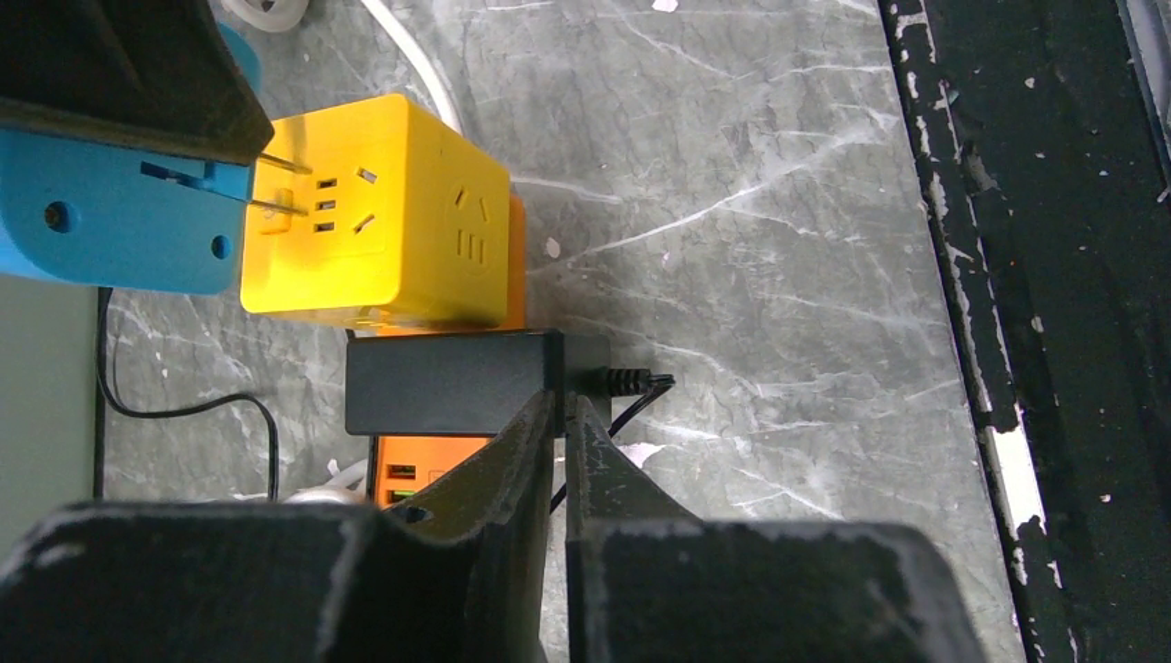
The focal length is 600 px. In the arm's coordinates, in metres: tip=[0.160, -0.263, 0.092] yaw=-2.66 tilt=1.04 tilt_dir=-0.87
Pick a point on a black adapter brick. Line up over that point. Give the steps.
Black adapter brick: at (450, 383)
Going straight down, the gripper lands at: (642, 405)
Gap right in the picture ~ -0.037 m
Gap up in the picture ~ 0.006 m
Picture right, in the arm's axes = (cos(yaw), sin(yaw)) = (cos(-2.66), sin(-2.66)) = (-0.886, -0.463)
Picture up, in the arm's axes = (-sin(yaw), cos(yaw)) = (0.463, -0.886)
Move = gap right * picture right + gap up * picture up = -0.037 * (-0.886, -0.463) + 0.006 * (0.463, -0.886) = (0.036, 0.012) m
Target = tip + move = (0.160, -0.263) + (0.036, 0.012) = (0.196, -0.251) m
Distance to move = sqrt(0.036**2 + 0.012**2) = 0.038 m
Lined up already (within 0.02 m)? 0.038 >= 0.02, so no
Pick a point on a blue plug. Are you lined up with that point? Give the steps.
Blue plug: at (118, 207)
Going straight down, the gripper lands at: (642, 405)
Gap right in the picture ~ -0.072 m
Gap up in the picture ~ 0.039 m
Picture right, in the arm's axes = (cos(yaw), sin(yaw)) = (cos(-2.66), sin(-2.66)) = (-0.886, -0.463)
Picture up, in the arm's axes = (-sin(yaw), cos(yaw)) = (0.463, -0.886)
Move = gap right * picture right + gap up * picture up = -0.072 * (-0.886, -0.463) + 0.039 * (0.463, -0.886) = (0.082, -0.001) m
Target = tip + move = (0.160, -0.263) + (0.082, -0.001) = (0.242, -0.264) m
Distance to move = sqrt(0.082**2 + (-0.001)**2) = 0.082 m
Lined up (within 0.02 m)? 0.082 >= 0.02, so no
